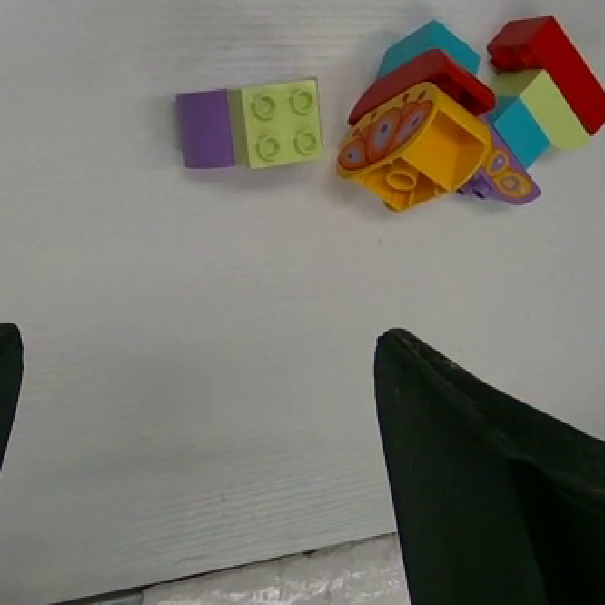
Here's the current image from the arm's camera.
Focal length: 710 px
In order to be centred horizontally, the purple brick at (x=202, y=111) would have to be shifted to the right.
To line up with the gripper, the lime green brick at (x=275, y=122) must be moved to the left in this image.
